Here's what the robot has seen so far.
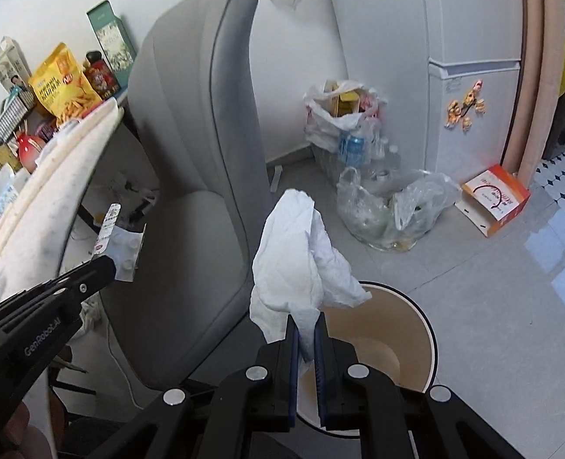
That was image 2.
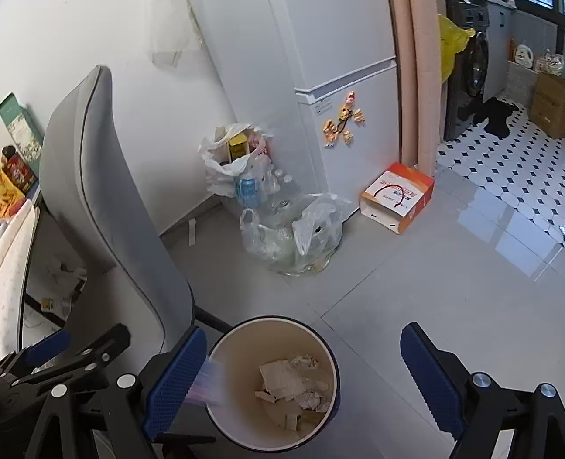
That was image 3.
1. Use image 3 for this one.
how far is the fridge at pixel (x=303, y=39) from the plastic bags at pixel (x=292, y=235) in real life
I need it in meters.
About 0.609 m apart.
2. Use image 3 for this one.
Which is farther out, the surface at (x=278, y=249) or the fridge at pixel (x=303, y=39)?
The surface at (x=278, y=249), I'd say.
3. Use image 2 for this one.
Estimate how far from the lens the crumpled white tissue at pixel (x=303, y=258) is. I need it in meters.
That's 0.135 m.
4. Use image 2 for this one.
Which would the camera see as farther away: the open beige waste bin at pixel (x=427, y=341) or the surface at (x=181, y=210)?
The surface at (x=181, y=210), by depth.
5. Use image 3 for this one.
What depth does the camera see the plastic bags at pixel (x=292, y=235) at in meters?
Approximately 0.892 m.
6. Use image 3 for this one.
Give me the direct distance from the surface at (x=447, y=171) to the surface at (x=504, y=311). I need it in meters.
I get 0.750 m.
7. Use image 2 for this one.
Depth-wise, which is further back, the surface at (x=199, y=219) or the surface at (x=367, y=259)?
The surface at (x=367, y=259) is further.
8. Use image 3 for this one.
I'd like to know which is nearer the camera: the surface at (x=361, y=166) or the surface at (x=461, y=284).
Going with the surface at (x=461, y=284).
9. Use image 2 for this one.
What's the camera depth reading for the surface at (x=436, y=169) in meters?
That's 0.748 m.
